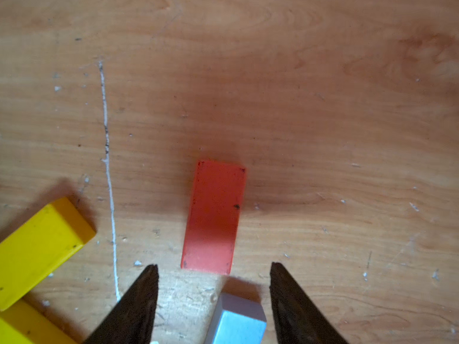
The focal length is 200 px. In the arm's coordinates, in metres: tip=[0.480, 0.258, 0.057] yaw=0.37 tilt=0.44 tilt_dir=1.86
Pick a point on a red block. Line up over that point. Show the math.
Red block: pixel (220, 178)
Going straight down, the gripper lands at: (214, 253)
Gap right in the picture ≈ 0.002 m
Gap up in the picture ≈ 0.041 m
Picture right, in the arm's axes = (cos(yaw), sin(yaw)) = (cos(0.37), sin(0.37)) = (0.932, 0.362)
Picture up, in the arm's axes = (-sin(yaw), cos(yaw)) = (-0.362, 0.932)
Move = gap right × picture right + gap up × picture up = 0.002 × (0.932, 0.362) + 0.041 × (-0.362, 0.932) = (-0.013, 0.039) m
New position = tip + move = (0.480, 0.258) + (-0.013, 0.039) = (0.467, 0.297) m
Length of the move = √((-0.013)² + 0.039²) = 0.041 m
Lined up to begin with (within 0.02 m)? 0.041 ≥ 0.02, so no
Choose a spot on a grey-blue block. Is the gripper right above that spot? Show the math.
Grey-blue block: pixel (237, 326)
Going straight down, the gripper lands at: (214, 253)
Gap right in the picture ≈ 0.014 m
Gap up in the picture ≈ -0.042 m
Picture right, in the arm's axes = (cos(yaw), sin(yaw)) = (cos(0.37), sin(0.37)) = (0.932, 0.362)
Picture up, in the arm's axes = (-sin(yaw), cos(yaw)) = (-0.362, 0.932)
Move = gap right × picture right + gap up × picture up = 0.014 × (0.932, 0.362) + (-0.042) × (-0.362, 0.932) = (0.028, -0.034) m
New position = tip + move = (0.480, 0.258) + (0.028, -0.034) = (0.508, 0.224) m
Length of the move = √(0.028² + (-0.034)²) = 0.044 m
Lined up (within 0.02 m)? 0.044 ≥ 0.02, so no
